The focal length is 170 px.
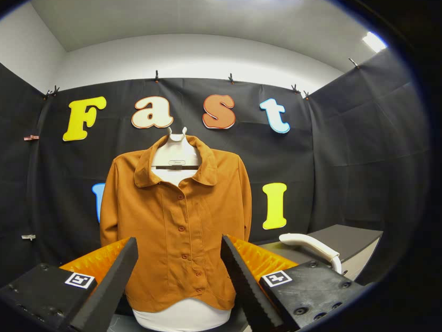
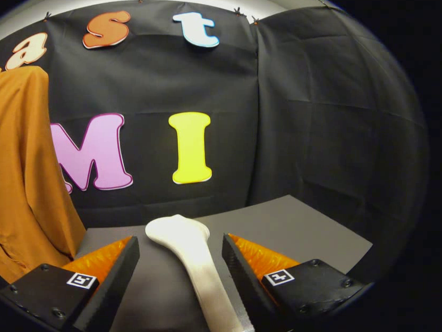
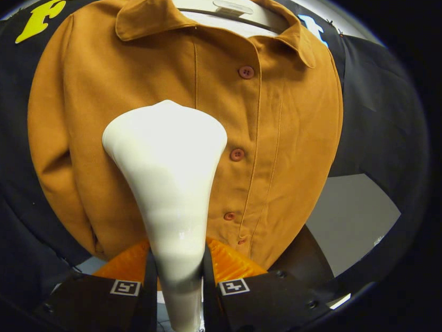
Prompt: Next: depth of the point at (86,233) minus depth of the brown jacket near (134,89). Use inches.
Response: ~2.1 in.

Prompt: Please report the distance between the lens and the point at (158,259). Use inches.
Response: ~3.7 in.

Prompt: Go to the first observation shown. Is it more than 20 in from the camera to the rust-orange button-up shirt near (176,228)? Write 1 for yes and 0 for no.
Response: 0

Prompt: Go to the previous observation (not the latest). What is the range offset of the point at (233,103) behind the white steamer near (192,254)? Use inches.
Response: ~22.3 in.

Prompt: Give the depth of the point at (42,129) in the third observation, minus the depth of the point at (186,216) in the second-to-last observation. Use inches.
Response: -26.7 in.

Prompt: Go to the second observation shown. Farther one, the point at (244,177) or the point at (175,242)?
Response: The point at (244,177).

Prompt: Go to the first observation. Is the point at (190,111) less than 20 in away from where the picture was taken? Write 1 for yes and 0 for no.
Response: 0

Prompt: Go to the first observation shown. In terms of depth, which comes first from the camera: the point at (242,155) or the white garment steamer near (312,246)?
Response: The white garment steamer near (312,246).

